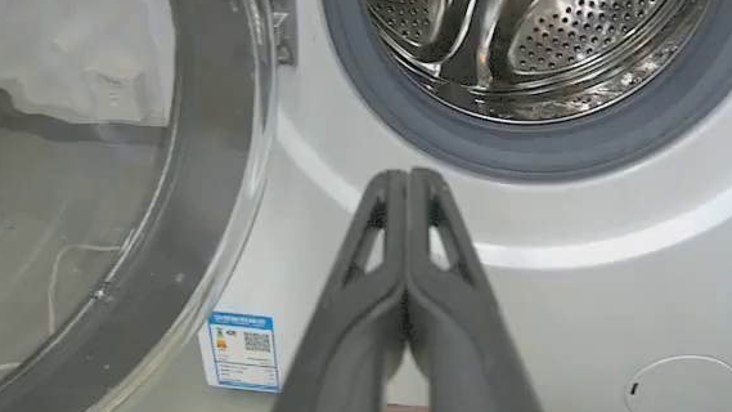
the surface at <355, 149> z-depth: 21.2 in
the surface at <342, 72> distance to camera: 19.8 in
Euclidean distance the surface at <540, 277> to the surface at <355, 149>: 7.9 in
